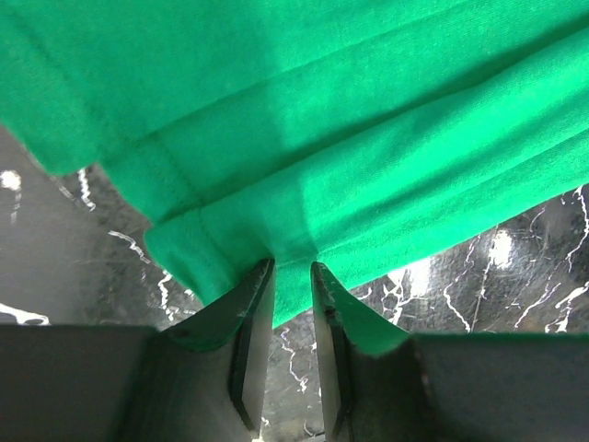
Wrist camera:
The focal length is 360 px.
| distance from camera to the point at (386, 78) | 11.7 centimeters |
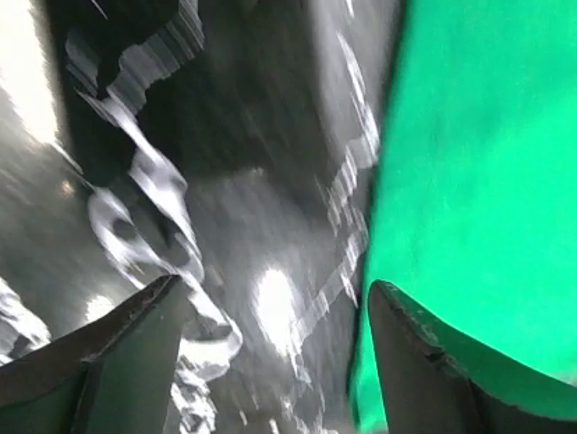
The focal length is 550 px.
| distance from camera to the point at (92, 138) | 13.4 centimeters |
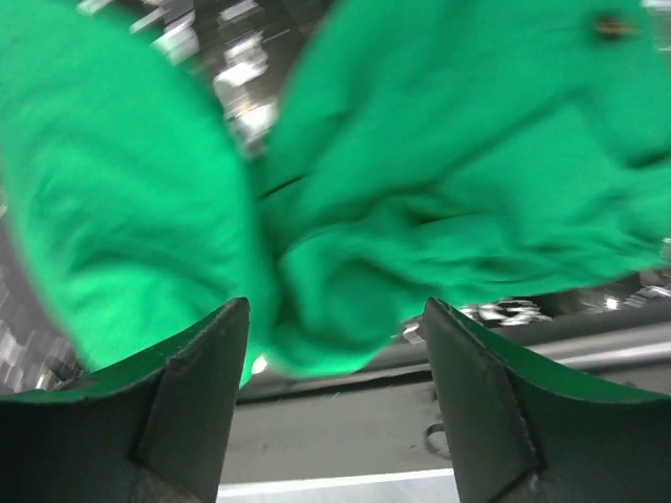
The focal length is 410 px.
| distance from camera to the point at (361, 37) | 22.3 centimeters |
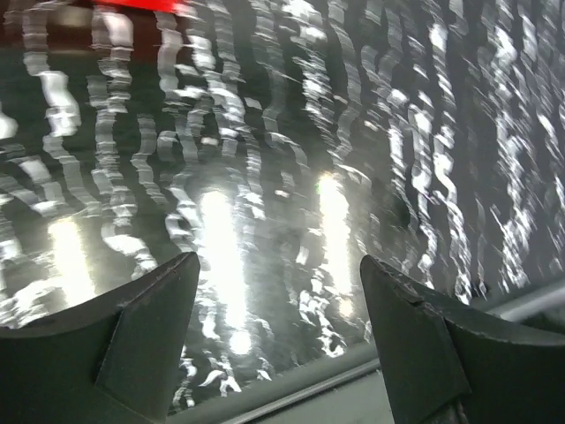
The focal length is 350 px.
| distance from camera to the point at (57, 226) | 28.8 centimeters |
